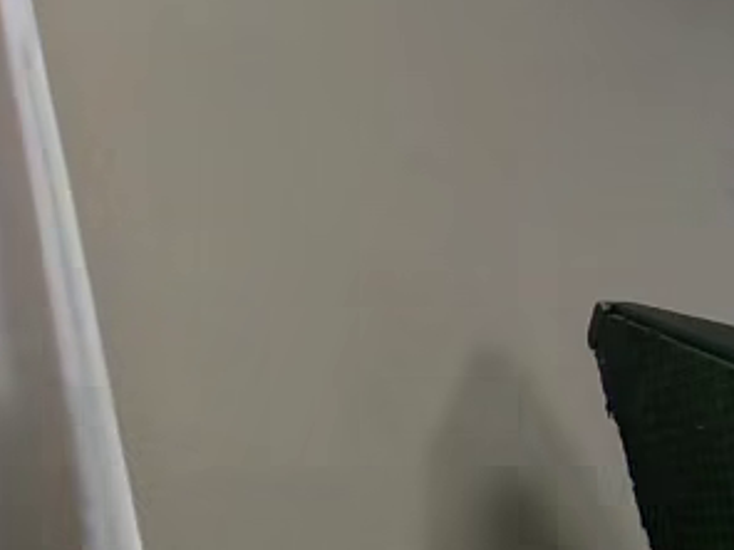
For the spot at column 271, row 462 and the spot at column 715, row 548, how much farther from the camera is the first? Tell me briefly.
Around 1.5 in, I think.

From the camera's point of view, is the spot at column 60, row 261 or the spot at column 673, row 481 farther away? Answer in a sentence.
That's the spot at column 60, row 261.

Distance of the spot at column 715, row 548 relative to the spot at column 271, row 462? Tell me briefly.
2.2 in or so.

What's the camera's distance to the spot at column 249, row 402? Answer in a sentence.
It's about 5.0 in away.

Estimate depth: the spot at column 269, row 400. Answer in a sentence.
It's about 5.0 in away.

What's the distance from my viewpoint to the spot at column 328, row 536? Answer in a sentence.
I'd estimate 4.7 in.

